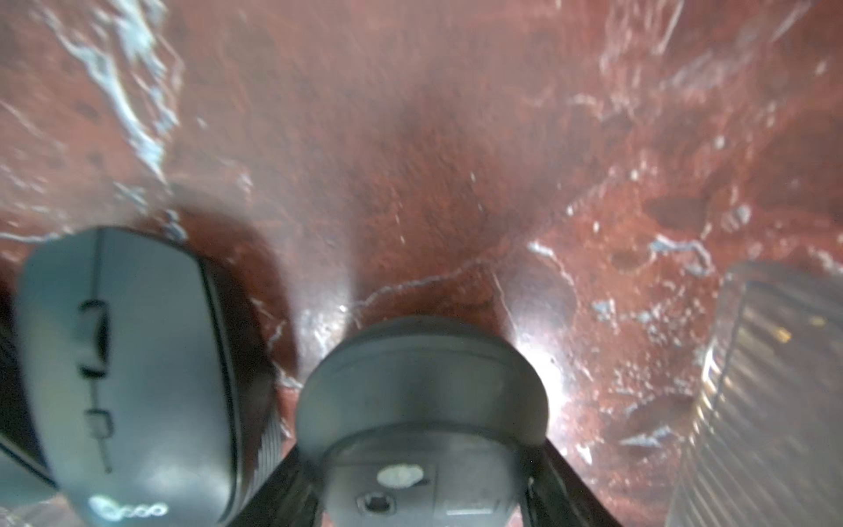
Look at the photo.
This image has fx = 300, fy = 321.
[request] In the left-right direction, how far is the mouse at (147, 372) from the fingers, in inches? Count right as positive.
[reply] -2.7
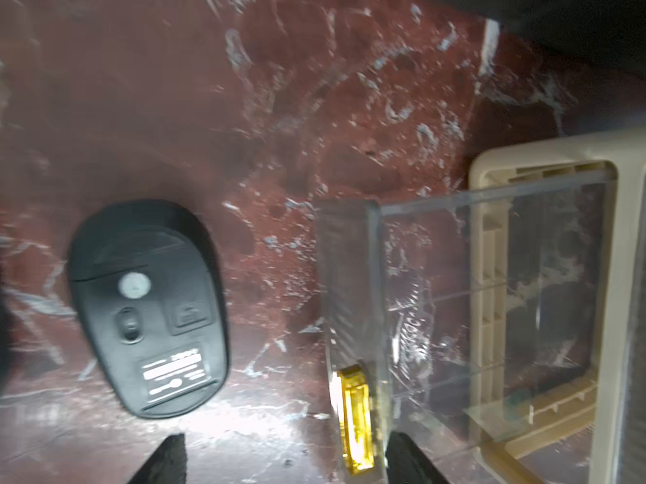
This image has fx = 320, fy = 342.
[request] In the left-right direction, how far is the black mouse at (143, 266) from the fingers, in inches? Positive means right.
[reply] -2.3
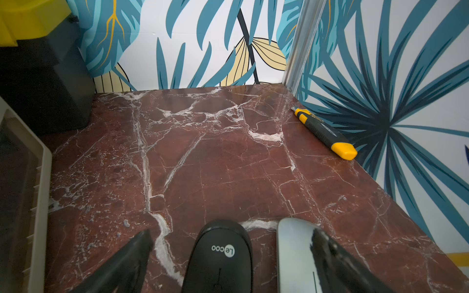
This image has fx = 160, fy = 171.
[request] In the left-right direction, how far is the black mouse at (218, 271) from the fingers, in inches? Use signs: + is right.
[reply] -0.4
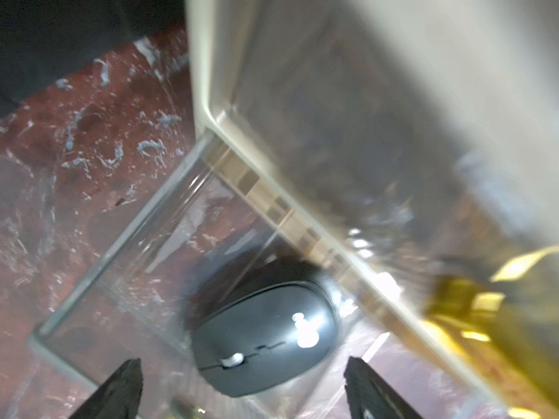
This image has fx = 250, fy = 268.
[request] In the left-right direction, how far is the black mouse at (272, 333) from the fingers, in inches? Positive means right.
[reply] +0.6
